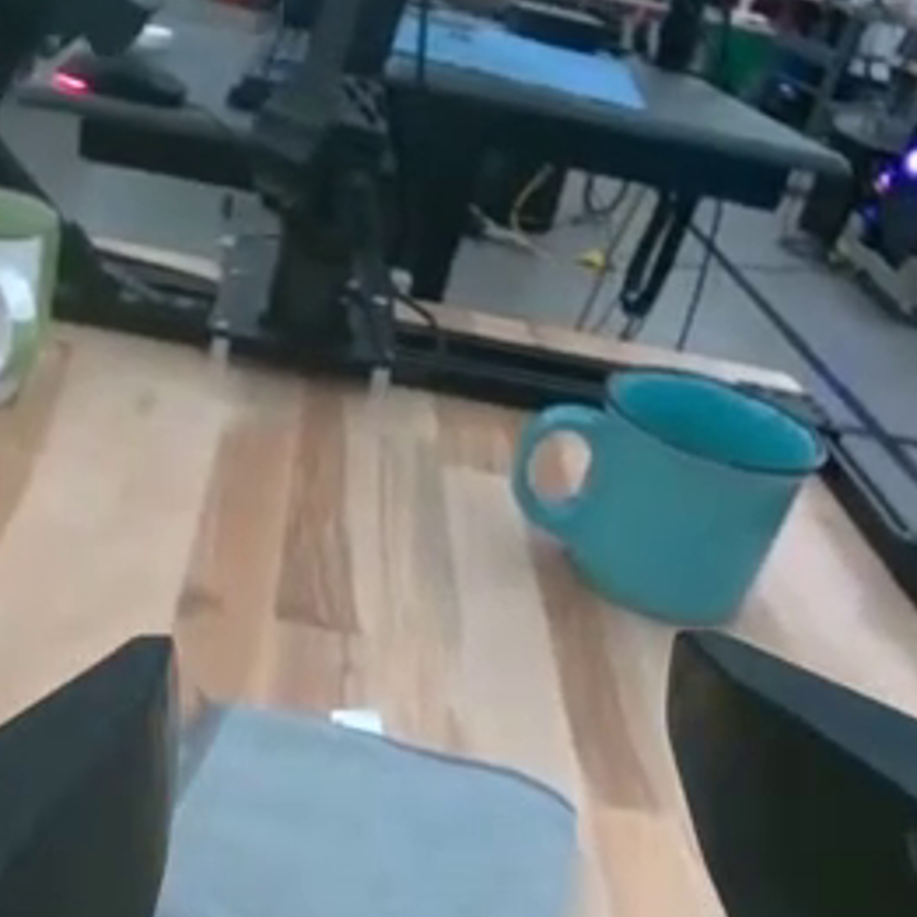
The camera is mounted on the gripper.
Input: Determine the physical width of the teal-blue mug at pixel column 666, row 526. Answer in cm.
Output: 13.0 centimeters
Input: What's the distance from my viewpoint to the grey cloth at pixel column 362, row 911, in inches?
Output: 14.1 inches
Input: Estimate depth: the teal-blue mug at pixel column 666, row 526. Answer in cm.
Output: 55.2 centimeters
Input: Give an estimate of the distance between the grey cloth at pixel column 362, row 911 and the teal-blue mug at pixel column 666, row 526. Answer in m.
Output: 0.273 meters
